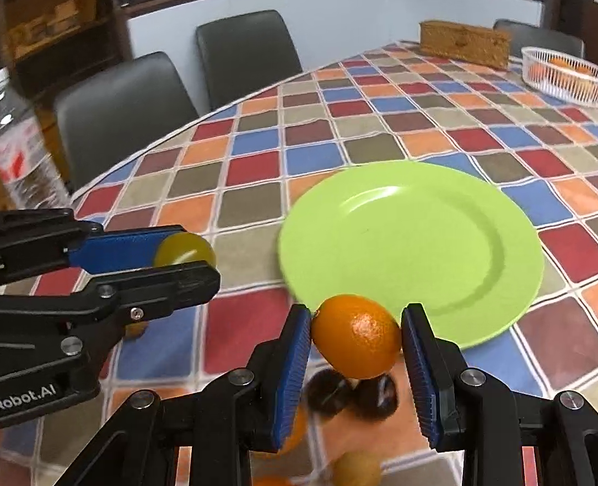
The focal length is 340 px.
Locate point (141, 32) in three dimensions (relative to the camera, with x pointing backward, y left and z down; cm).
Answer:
(-79.6, 50.0, -60.4)

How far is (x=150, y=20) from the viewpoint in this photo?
0.795 m

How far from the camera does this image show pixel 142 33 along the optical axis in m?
0.799

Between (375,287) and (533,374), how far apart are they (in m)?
0.134

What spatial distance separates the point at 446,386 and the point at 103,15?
1223 millimetres

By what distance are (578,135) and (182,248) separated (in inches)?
23.63

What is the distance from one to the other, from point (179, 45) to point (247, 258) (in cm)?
94.4

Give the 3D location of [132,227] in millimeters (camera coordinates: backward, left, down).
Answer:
(-358, 194, -15)

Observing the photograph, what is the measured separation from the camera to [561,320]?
0.197 metres

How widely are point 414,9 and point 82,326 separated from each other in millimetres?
2113

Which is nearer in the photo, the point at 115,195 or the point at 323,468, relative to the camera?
the point at 323,468

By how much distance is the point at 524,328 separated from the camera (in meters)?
0.201

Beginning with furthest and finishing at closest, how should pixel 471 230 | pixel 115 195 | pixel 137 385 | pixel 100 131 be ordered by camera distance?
pixel 100 131
pixel 115 195
pixel 471 230
pixel 137 385

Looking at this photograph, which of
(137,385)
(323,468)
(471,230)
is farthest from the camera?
(471,230)

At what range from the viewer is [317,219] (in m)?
0.300

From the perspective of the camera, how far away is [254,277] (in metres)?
0.280

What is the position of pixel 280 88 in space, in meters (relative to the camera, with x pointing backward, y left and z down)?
(-0.646, 0.047, -0.313)

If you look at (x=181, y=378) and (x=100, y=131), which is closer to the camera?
(x=181, y=378)

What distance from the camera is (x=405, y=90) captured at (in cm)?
57.3

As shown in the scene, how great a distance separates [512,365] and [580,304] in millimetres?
90

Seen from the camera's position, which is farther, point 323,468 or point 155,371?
point 155,371

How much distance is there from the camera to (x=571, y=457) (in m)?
0.038

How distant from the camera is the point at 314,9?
1221 millimetres
